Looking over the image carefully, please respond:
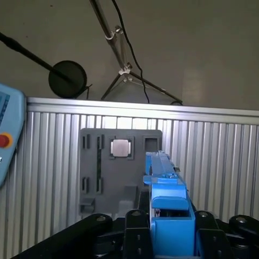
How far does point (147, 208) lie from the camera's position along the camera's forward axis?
11.1 centimetres

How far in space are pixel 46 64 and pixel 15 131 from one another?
676mm

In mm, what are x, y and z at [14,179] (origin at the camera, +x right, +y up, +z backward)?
(-298, -131, -567)

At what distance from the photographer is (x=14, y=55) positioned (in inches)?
56.06

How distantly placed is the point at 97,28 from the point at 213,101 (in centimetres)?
87.0

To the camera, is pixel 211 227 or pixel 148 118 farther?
pixel 148 118

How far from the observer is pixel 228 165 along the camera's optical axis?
20.70 inches

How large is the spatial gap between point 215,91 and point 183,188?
1.339 meters

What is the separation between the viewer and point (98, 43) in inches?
53.74

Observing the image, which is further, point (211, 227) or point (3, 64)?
point (3, 64)

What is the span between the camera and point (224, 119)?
526 mm

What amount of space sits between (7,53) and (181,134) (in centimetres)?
138.0

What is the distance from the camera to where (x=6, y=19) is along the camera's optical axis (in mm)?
1409

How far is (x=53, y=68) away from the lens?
1.197 metres

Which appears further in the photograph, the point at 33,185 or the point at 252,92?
the point at 252,92

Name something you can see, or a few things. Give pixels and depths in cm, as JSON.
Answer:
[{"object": "grey fixture plate", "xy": [107, 173], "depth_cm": 54.0}, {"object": "floor stand", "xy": [68, 77], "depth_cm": 133.1}, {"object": "ribbed metal table", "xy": [240, 162], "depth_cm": 52.5}, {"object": "disk", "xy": [164, 186], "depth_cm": 11.0}]

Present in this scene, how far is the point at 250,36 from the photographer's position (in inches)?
50.90

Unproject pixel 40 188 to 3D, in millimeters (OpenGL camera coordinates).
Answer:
(-229, -152, -562)
